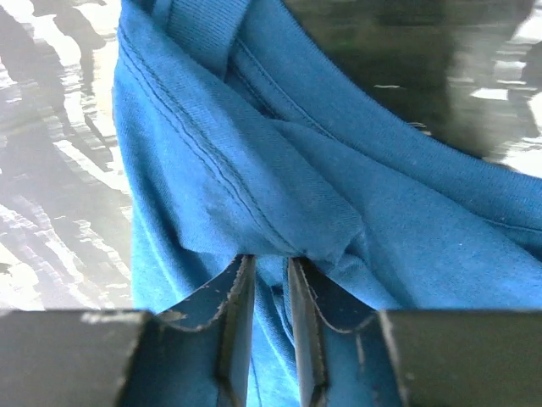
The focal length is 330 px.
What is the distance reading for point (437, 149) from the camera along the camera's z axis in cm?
11.0

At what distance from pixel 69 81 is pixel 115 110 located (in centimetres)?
3.3

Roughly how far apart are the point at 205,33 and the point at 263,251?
80 mm

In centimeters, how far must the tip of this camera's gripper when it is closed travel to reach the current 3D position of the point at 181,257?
4.2

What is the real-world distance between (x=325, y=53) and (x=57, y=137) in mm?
135

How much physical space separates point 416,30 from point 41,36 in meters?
0.141

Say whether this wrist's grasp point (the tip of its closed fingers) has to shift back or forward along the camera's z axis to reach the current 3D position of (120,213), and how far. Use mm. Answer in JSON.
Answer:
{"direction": "forward", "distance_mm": 27}

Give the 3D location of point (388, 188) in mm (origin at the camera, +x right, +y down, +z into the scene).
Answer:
(40, -7, 118)

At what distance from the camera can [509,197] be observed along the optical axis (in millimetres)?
111

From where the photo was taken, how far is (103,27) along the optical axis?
0.123 meters

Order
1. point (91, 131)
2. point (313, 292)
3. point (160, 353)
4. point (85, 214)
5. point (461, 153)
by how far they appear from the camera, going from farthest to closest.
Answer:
point (85, 214) > point (91, 131) > point (461, 153) > point (313, 292) > point (160, 353)

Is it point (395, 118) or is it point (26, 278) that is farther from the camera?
point (26, 278)

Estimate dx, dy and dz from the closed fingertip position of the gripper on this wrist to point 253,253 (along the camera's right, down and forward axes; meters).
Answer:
(-0.006, -0.001, -0.020)

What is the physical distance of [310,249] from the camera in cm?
12.5

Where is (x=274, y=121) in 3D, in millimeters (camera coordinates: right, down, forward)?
(0, -30, 117)

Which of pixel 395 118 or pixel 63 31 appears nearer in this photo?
pixel 395 118

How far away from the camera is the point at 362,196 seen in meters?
0.121

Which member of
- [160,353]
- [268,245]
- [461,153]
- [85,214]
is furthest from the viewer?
[85,214]

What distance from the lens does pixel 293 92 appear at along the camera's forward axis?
113 mm

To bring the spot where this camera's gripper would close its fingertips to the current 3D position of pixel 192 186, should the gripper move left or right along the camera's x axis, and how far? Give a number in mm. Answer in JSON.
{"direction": "left", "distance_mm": 30}

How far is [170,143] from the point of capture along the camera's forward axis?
0.407ft

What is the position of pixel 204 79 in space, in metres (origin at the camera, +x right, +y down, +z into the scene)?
(-0.024, -0.043, 0.112)

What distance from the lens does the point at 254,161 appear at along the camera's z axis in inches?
4.70

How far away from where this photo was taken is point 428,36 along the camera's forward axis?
0.095 meters

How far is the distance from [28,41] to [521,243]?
208 millimetres

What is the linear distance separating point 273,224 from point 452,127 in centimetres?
6.9

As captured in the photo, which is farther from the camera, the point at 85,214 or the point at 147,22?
the point at 85,214
